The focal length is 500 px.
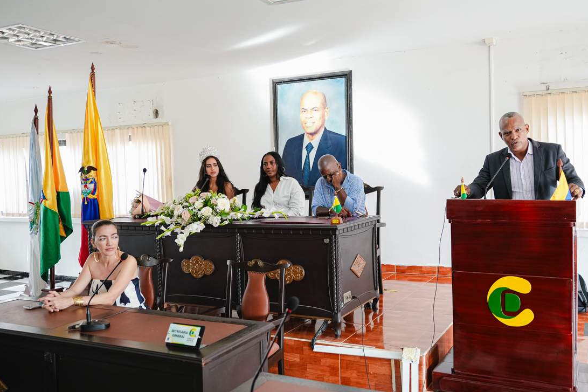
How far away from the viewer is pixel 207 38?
17.1 ft

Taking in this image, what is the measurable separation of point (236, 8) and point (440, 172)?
2.85 metres

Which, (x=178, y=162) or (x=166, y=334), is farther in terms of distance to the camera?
(x=178, y=162)

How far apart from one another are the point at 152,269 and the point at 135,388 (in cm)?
219

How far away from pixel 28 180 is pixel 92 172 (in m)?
1.14

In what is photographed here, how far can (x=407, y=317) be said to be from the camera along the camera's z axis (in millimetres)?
4104

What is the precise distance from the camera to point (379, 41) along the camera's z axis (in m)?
5.31

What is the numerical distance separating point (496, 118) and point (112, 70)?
488 cm

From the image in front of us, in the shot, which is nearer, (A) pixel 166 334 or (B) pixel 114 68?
(A) pixel 166 334

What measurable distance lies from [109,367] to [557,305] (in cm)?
223

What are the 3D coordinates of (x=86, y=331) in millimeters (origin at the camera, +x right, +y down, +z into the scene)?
(-1002, 658, 2508)

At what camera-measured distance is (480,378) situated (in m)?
2.75

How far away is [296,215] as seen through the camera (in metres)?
4.74

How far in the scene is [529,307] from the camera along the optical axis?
2.55 meters

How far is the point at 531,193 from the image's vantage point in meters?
3.23

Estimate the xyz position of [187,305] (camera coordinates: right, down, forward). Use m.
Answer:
(-0.97, 1.01, 4.68)

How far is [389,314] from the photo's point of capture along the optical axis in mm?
4236

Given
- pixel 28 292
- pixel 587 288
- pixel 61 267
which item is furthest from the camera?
pixel 61 267

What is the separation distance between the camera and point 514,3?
13.5 feet

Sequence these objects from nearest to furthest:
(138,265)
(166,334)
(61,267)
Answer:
1. (166,334)
2. (138,265)
3. (61,267)

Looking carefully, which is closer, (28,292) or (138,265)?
(138,265)

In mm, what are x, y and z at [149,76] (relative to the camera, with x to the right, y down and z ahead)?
(-2013, -1675, 7079)

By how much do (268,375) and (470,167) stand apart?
13.7ft
